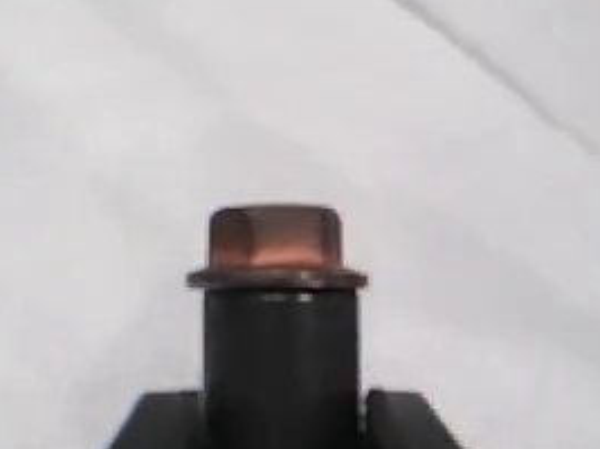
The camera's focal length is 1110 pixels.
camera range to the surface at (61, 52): 24 in
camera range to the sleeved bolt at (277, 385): 4 in
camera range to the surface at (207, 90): 26 in
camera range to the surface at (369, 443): 4 in
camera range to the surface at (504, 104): 31 in
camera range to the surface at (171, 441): 4 in
